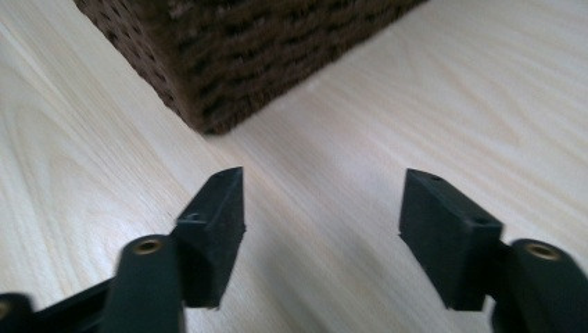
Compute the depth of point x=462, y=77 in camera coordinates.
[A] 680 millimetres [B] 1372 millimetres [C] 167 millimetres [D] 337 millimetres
C
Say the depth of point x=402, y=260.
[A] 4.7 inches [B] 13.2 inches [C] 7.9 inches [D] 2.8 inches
A
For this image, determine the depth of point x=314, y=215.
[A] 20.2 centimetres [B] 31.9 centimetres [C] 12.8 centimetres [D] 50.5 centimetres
C
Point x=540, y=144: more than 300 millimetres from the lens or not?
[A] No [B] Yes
A
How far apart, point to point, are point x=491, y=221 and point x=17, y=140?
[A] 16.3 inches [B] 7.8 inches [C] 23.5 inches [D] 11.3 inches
B
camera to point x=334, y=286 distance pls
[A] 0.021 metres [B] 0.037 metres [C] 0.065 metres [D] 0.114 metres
D
